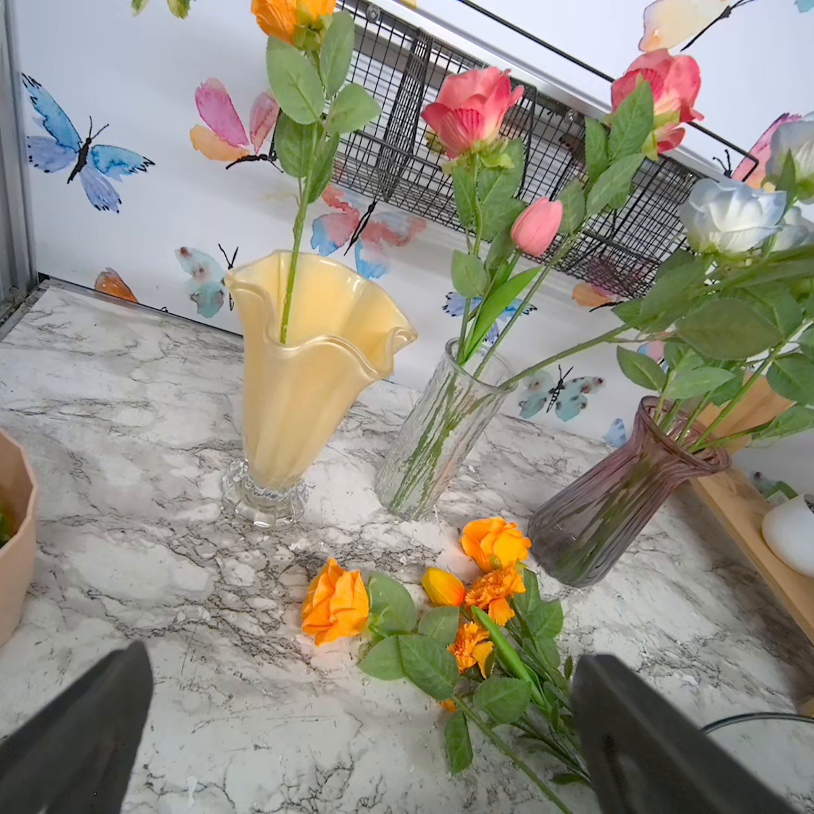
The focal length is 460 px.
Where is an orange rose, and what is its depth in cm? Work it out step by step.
Pixel: (337, 606)
Edge pixels: (307, 593), (366, 622)
Apparent size = √((366 − 307)² + (622 − 593)²) = 66 px
Real size ≈ 5.5 cm
Depth = focal length × real size / apparent size = 460 × 5.5 / 66 = 38.3 cm
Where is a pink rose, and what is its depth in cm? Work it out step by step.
Pixel: (477, 97)
Edge pixels: (454, 75), (494, 135)
Apparent size = √((494 − 454)² + (135 − 75)²) = 72 px
Real size ≈ 5.5 cm
Depth = focal length × real size / apparent size = 460 × 5.5 / 72 = 35.1 cm
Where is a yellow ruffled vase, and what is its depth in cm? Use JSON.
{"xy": [306, 377], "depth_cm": 32.4}
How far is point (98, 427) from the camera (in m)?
0.46
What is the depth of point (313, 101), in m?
0.32
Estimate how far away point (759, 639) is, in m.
0.60
